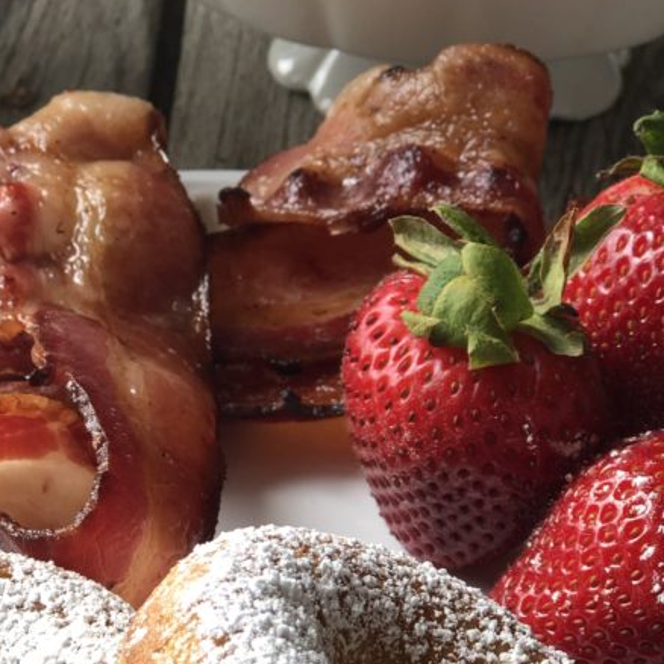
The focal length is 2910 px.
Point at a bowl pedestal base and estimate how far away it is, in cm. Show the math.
Location: (340, 68)
Edges: (269, 65), (620, 87)
Size in pixels = sqrt((620 - 269)^2 + (87 - 65)^2) = 352 px
Real size ≈ 7.7 cm
Depth = focal length * real size / size in pixels = 2910 * 7.7 / 352 = 63.7 cm
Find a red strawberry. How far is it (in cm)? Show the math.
Location: (472, 387)
Edges: (451, 567), (488, 235)
Size in pixels = sqrt((488 - 451)^2 + (567 - 235)^2) = 334 px
Real size ≈ 5.2 cm
Depth = focal length * real size / size in pixels = 2910 * 5.2 / 334 = 45.3 cm
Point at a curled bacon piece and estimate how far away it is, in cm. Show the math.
Location: (87, 326)
Edges: (41, 112), (111, 587)
Size in pixels = sqrt((111 - 41)^2 + (587 - 112)^2) = 480 px
Real size ≈ 8.3 cm
Depth = focal length * real size / size in pixels = 2910 * 8.3 / 480 = 50.3 cm
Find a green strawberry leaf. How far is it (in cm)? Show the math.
Location: (496, 284)
Edges: (417, 290), (576, 270)
Size in pixels = sqrt((576 - 417)^2 + (290 - 270)^2) = 160 px
Real size ≈ 2.5 cm
Depth = focal length * real size / size in pixels = 2910 * 2.5 / 160 = 45.5 cm
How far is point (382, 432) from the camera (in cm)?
46.6
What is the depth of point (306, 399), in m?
0.510
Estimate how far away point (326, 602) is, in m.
0.405
